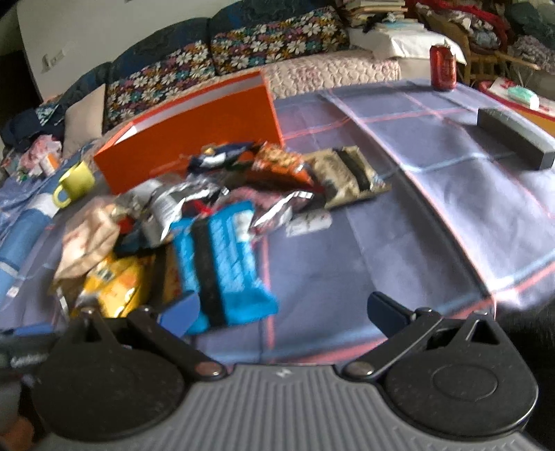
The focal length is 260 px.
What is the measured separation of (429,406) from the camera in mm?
38

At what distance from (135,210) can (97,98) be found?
5.365 ft

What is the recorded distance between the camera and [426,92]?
1.482 feet

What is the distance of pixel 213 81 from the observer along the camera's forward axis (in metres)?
1.09

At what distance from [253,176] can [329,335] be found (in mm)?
170

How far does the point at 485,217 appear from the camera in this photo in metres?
0.19

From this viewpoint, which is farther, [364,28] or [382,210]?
[364,28]

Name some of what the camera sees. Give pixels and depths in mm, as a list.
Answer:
- orange box (194, 139): 317 mm
- red can (443, 68): 416 mm
- blue packet (225, 264): 175 mm

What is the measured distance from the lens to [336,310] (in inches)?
6.77

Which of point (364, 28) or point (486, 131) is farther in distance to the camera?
point (364, 28)

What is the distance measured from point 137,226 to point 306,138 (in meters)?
0.27

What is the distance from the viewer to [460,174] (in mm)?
240

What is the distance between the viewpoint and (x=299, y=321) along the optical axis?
0.17 metres

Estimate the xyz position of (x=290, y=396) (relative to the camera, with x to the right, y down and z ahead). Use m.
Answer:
(0.001, 0.036, 0.047)

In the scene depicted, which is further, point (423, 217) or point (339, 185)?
point (339, 185)

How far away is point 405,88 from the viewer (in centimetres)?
49.0

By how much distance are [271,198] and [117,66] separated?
5.876 feet

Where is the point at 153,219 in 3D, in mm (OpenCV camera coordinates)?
(-121, -10, 213)
